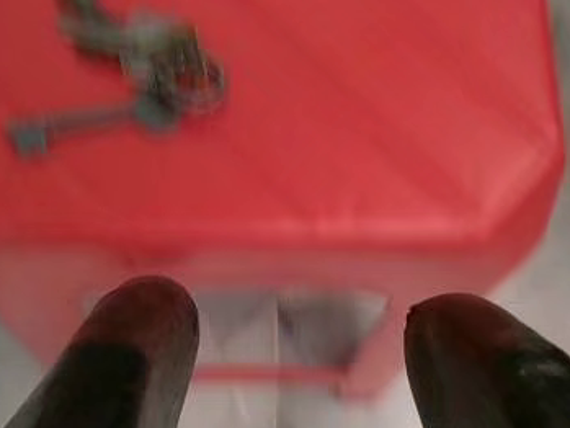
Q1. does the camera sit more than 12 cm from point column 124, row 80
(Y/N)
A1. Y

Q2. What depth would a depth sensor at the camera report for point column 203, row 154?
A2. Approximately 24.3 cm.

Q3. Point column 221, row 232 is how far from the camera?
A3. Close to 23.5 cm.

